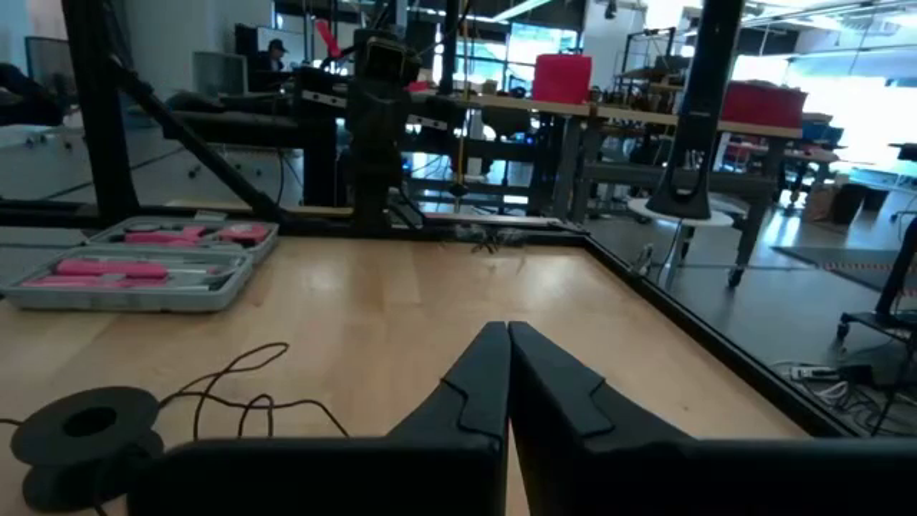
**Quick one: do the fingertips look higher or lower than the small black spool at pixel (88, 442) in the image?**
higher

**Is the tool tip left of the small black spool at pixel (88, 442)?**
no

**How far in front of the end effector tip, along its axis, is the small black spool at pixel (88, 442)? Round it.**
about 0.11 m

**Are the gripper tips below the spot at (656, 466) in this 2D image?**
no

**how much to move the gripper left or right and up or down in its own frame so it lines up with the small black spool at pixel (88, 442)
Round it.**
left by 0.22 m, down by 0.13 m

